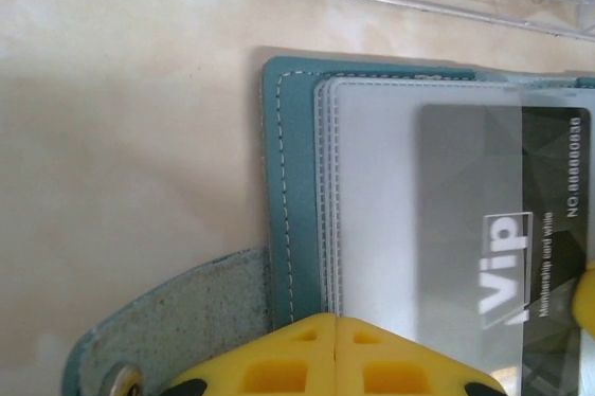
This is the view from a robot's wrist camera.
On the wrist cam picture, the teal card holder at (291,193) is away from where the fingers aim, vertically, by 32 mm up.
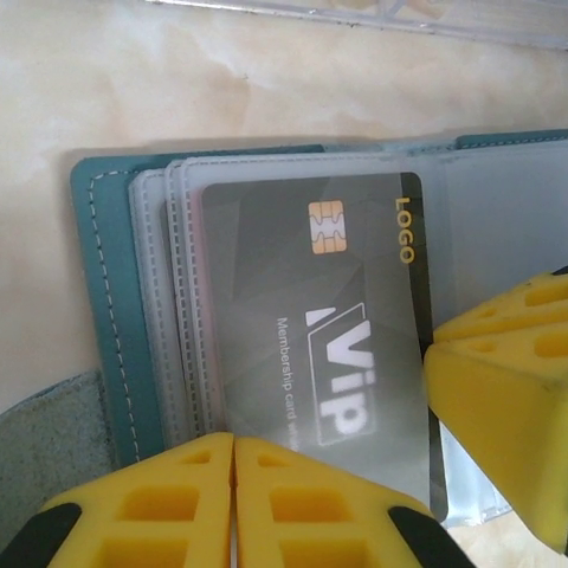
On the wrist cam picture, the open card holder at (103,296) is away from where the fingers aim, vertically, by 31 mm up.
